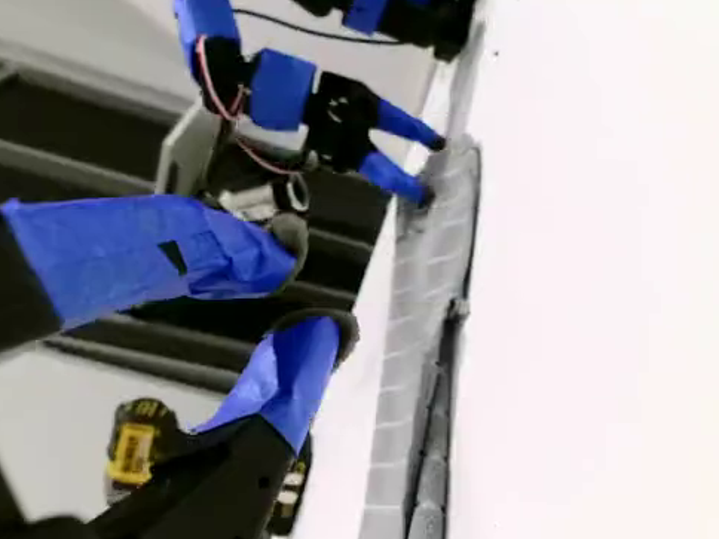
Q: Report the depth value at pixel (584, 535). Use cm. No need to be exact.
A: Approximately 22cm.
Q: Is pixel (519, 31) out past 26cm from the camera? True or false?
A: True.
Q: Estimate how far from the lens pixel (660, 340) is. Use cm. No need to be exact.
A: Approximately 21cm.
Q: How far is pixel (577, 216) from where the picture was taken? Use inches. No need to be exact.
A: Approximately 12in.
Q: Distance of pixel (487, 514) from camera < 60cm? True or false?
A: True.
